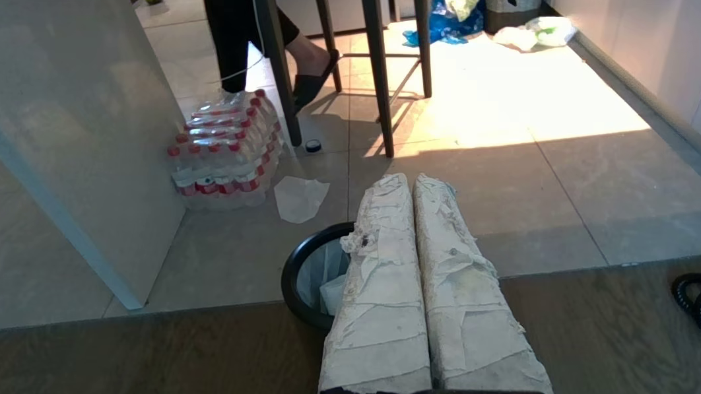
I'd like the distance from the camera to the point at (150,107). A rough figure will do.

It's 4ft away.

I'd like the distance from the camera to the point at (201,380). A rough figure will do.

It's 3ft away.

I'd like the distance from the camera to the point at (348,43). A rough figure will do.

It's 8ft away.

